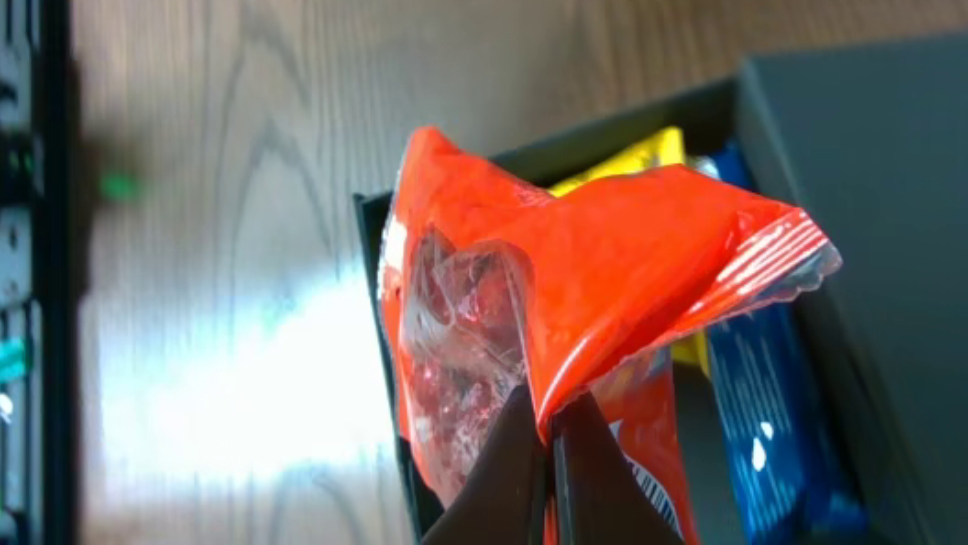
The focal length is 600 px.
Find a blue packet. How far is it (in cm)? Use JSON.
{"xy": [789, 478], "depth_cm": 24.3}
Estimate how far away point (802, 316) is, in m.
0.249
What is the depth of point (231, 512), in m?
0.344
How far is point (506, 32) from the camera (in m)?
0.369
